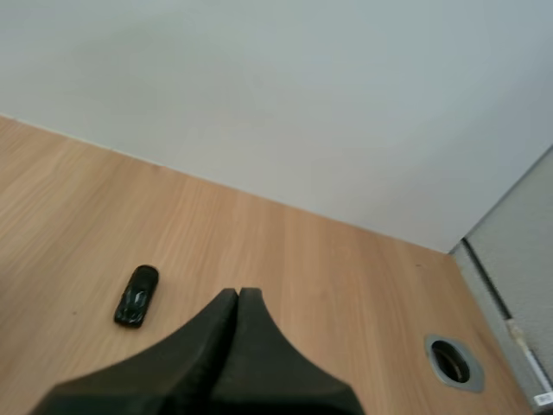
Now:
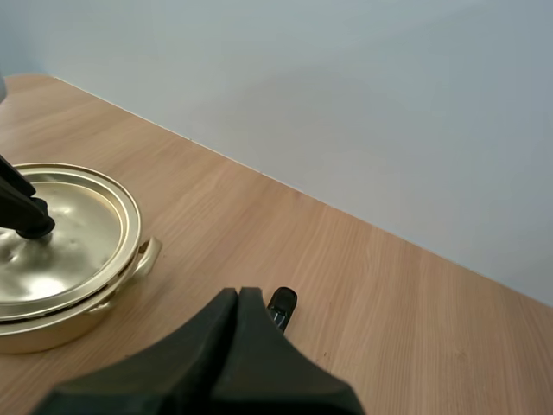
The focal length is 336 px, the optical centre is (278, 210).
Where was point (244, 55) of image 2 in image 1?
[58, 12]
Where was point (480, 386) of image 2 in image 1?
[340, 315]
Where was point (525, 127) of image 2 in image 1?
[351, 82]
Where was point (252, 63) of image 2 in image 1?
[71, 22]
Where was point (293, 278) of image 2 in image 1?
[155, 255]
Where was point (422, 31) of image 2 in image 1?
out of view
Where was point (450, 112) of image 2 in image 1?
[288, 71]
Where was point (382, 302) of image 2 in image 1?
[250, 261]
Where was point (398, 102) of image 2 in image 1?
[238, 62]
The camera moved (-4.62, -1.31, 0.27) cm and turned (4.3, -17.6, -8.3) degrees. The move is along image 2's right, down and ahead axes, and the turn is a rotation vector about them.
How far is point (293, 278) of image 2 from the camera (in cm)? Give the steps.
Same point in image 1: (155, 255)
Lens distortion: small
Without the rotation = (155, 255) rotated by (-4.3, 17.6, 8.3) degrees = (256, 267)
Disparity in x = 256 - 293 = -37 px
Pixels from centre = 256 - 278 = -22 px
Depth = (focal length · move right - pixels from centre · move ahead) / disparity = (336 · (-4.62) - (-22) · 0.27) / (-37) = (-1552.32 - (-5.94)) / (-37) = -1546.38 / (-37) = 41.8 cm
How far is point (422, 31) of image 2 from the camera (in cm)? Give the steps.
Same point in image 1: out of view, so can't triangulate
Depth by eye ≈ 37.2 cm
